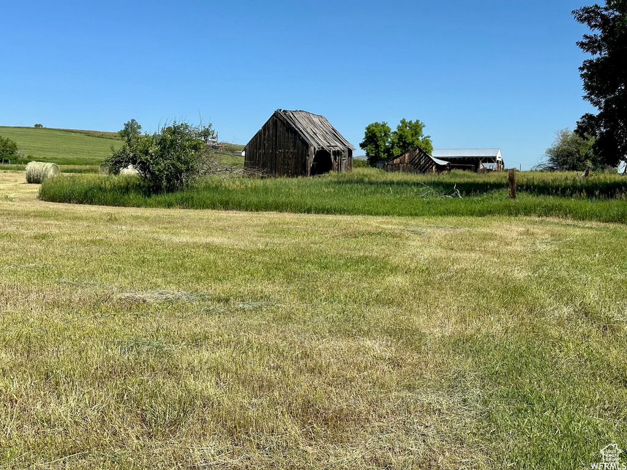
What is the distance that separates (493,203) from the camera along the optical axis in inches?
662

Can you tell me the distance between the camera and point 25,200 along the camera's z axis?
20.5m

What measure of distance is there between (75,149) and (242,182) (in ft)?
218

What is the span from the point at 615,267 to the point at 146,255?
7044 millimetres

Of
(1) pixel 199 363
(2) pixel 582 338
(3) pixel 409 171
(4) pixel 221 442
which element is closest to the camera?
(4) pixel 221 442

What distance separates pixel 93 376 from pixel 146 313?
140 cm

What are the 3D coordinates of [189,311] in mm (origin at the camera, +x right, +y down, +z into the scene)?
(-1225, 753, 5156)

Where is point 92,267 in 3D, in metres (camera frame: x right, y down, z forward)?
(-3.01, 0.44, 7.10)

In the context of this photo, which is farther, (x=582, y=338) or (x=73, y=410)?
(x=582, y=338)

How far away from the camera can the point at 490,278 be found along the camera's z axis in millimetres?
6852

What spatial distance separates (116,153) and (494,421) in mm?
20301

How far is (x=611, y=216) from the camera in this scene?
48.5 ft

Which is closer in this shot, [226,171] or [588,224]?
[588,224]

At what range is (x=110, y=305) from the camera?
5324 mm

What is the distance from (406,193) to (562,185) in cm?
704

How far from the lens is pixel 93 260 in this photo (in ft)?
25.0

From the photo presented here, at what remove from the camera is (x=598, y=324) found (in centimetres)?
498

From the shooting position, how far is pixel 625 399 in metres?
3.42

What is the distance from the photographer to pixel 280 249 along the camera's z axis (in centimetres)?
886

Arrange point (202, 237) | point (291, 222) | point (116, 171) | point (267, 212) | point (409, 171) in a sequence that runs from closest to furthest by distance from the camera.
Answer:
1. point (202, 237)
2. point (291, 222)
3. point (267, 212)
4. point (116, 171)
5. point (409, 171)

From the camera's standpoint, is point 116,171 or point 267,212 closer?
point 267,212

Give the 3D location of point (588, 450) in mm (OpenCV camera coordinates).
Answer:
(1498, 1174, 2848)

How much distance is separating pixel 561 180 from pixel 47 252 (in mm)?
25387
